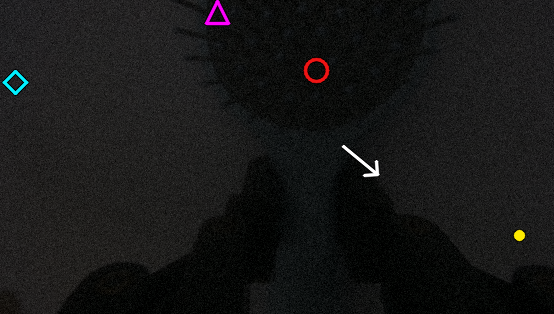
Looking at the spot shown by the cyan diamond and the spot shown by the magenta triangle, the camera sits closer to the spot shown by the magenta triangle.
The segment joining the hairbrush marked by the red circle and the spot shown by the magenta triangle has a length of three centimetres.
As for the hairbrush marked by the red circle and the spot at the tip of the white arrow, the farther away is the spot at the tip of the white arrow.
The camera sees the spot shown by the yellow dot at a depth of eleven centimetres.
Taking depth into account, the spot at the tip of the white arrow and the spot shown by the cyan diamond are nineteen centimetres apart.
